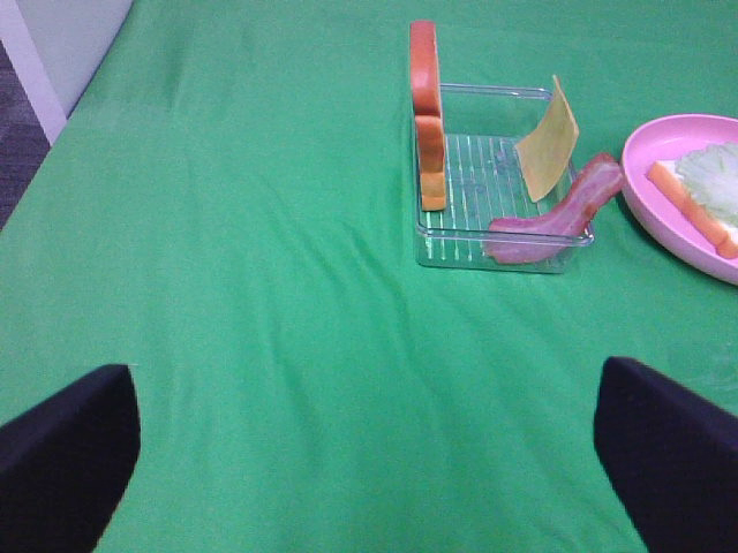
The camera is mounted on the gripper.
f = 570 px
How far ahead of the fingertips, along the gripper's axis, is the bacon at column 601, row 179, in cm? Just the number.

31.5

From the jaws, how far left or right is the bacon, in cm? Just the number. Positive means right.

+18.0

